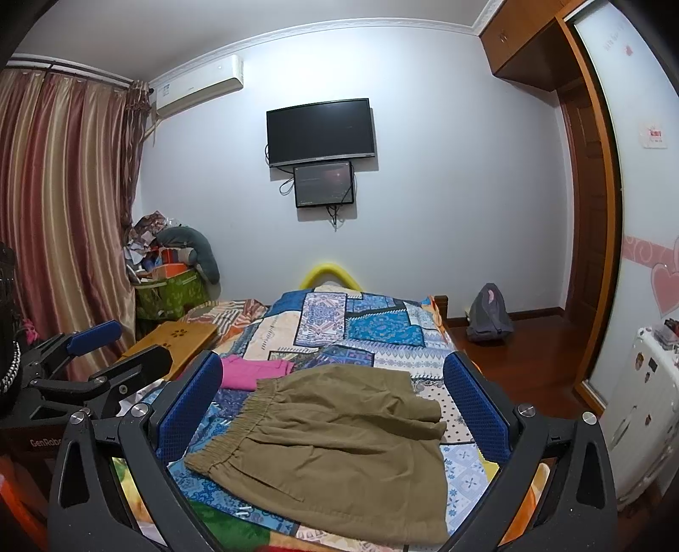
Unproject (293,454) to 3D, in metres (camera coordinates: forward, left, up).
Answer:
(0.308, 0.054, -0.242)

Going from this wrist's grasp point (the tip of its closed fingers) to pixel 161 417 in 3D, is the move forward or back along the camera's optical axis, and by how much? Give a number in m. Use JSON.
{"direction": "back", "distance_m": 0.065}

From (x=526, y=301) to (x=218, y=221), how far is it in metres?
2.649

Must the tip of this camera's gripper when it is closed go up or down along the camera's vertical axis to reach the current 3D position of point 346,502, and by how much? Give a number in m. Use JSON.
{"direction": "down", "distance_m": 0.228}

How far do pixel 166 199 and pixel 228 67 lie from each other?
1256 mm

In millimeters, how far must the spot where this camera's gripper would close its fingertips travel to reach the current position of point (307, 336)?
788

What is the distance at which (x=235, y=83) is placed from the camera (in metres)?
1.525

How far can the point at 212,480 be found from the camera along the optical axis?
261 mm

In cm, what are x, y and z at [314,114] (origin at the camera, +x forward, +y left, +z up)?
(155.1, 11.8, 116.0)

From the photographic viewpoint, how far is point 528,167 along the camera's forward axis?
4.898ft

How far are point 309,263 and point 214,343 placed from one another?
1.001 metres

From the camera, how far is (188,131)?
1.734 metres

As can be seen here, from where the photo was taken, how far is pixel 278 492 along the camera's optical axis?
0.782 feet

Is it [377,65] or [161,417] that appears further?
[377,65]

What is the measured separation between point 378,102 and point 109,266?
7.586 ft

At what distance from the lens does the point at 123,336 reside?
4.788 ft

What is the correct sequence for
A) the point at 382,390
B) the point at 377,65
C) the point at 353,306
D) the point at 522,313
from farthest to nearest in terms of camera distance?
the point at 522,313
the point at 377,65
the point at 353,306
the point at 382,390

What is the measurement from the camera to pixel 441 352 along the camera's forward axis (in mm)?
664

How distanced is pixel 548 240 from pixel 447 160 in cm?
111.3

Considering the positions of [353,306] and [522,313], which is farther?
[522,313]

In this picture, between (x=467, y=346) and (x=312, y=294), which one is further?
(x=467, y=346)

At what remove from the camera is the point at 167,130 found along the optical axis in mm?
1745

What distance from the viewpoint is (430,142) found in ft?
5.155

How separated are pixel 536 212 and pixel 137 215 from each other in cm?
348.3

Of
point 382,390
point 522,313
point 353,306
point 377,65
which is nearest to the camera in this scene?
point 382,390

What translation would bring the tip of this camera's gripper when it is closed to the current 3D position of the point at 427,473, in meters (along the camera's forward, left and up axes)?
(0.169, -0.144, -0.254)

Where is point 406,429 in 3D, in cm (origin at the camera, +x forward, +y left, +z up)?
(39.9, -13.3, -26.1)
